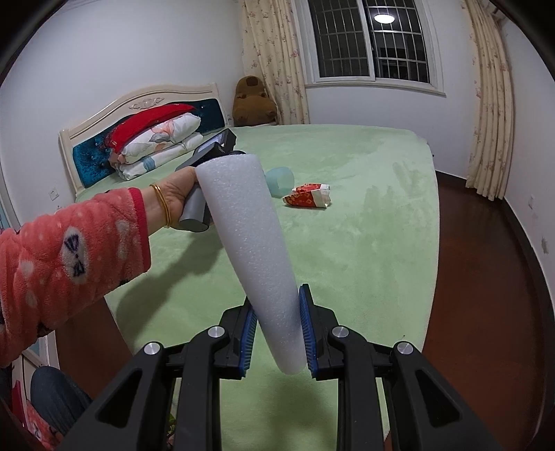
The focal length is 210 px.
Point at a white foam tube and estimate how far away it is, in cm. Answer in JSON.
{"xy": [253, 236], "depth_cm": 8.7}
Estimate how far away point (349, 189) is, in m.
0.42
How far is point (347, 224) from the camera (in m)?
0.32
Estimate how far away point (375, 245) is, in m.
0.28
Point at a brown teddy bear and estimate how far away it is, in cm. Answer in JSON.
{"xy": [253, 104], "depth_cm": 208.7}
